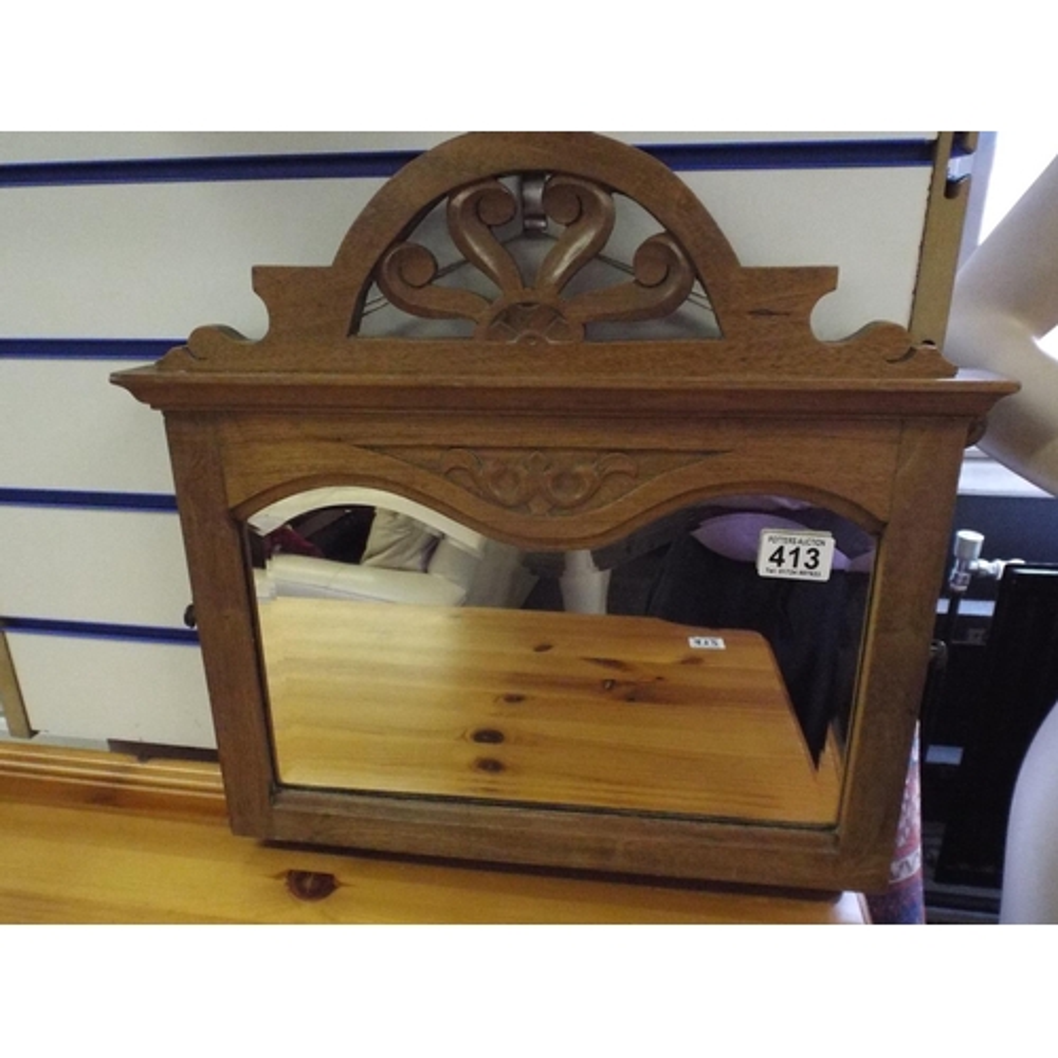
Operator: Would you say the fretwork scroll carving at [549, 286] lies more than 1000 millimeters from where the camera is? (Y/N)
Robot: N
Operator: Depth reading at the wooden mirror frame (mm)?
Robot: Around 527 millimeters
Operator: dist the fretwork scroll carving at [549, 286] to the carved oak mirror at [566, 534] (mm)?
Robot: Around 141 millimeters
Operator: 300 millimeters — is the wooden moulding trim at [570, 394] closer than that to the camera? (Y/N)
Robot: N
